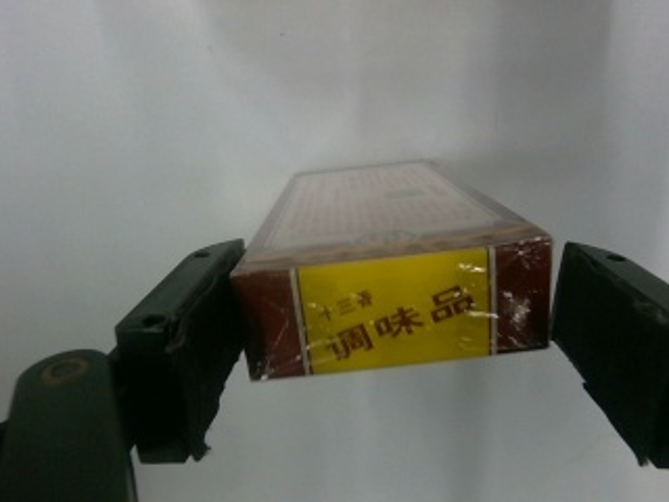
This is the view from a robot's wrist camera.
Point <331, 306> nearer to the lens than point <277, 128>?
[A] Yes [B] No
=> A
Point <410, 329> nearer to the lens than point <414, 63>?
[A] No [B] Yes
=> B
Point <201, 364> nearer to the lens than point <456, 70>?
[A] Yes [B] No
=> A
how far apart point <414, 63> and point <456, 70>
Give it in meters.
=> 0.018 m
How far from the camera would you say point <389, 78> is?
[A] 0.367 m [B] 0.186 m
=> B
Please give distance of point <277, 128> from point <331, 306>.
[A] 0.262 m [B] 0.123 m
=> B
